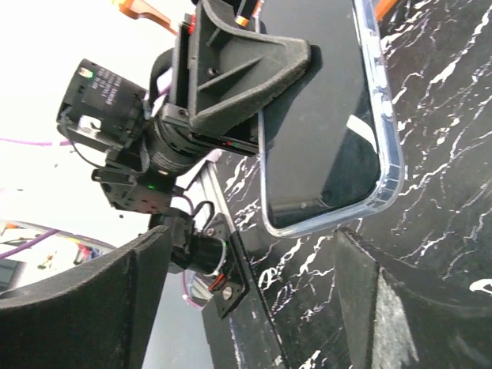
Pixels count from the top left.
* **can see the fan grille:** false
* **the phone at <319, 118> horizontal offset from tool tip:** 30 mm to the right
